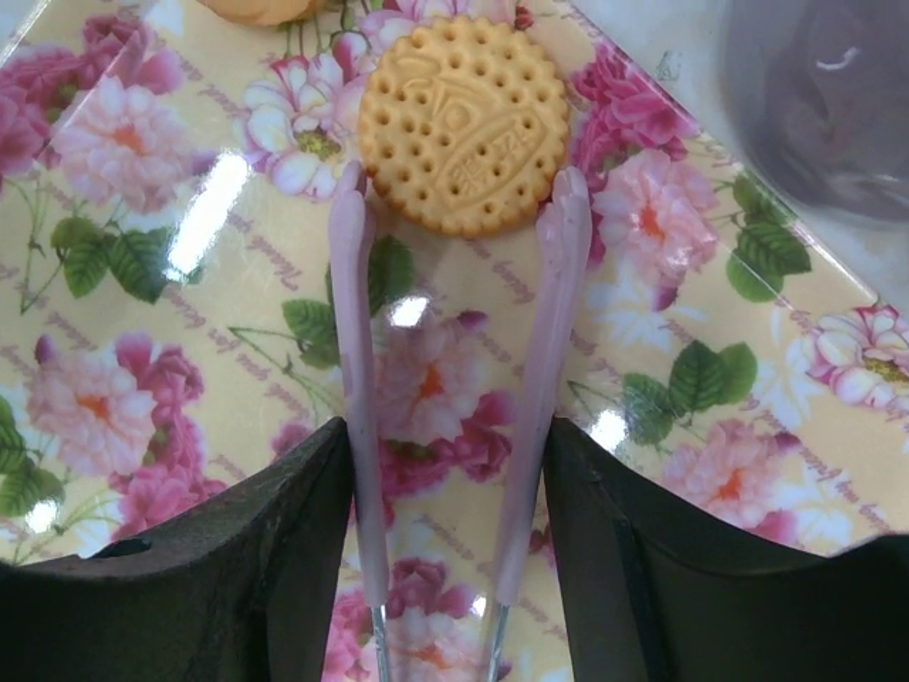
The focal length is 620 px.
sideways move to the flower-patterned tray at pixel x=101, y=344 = Left by 3 in.
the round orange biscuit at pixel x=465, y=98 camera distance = 6 in.
